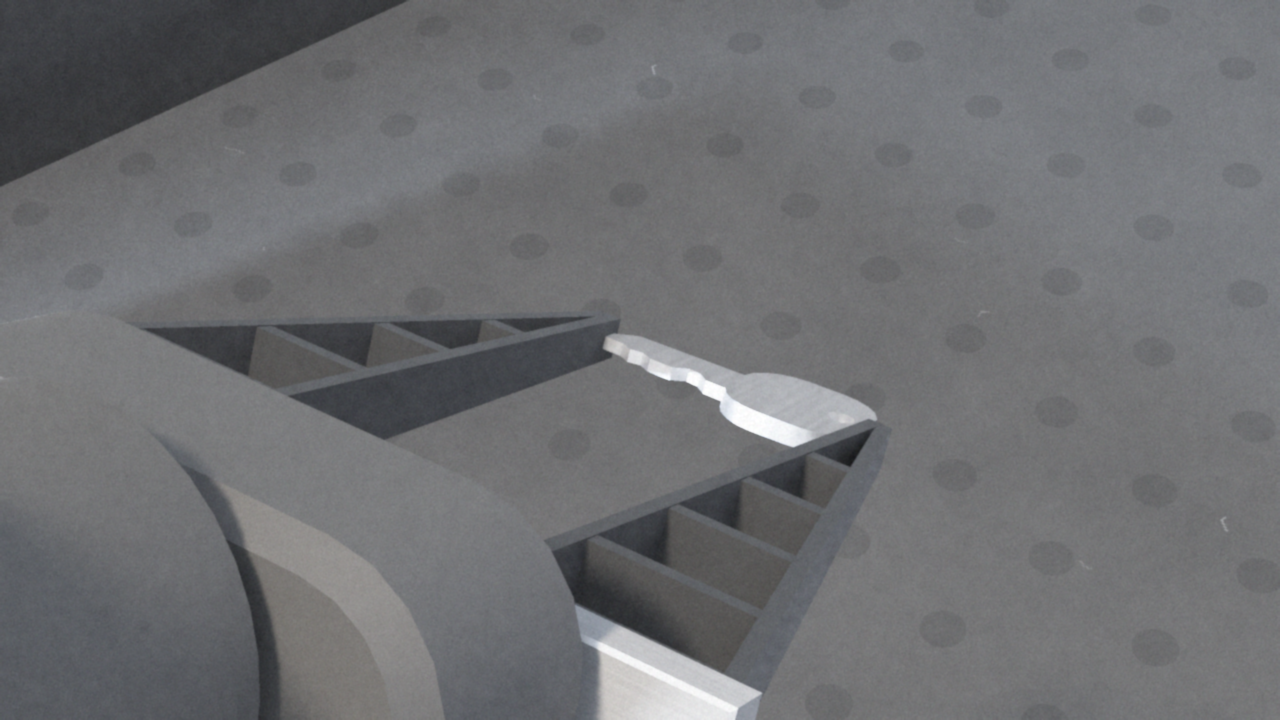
distance the key at (750, 395) and pixel (211, 434)
[a] 17 cm [b] 12 cm [c] 25 cm [d] 37 cm
Answer: [b] 12 cm
In this picture, how far from the camera is pixel (231, 197)?
[a] 130 cm [b] 77 cm
Answer: [b] 77 cm
From the camera's viewpoint, is the key at (750, 395) closer in than pixel (303, 631)?
[a] Yes [b] No
Answer: [b] No
Distance, pixel (465, 377) to pixel (303, 631)?
[a] 22 cm [b] 2 cm [c] 5 cm [d] 10 cm
Answer: [d] 10 cm
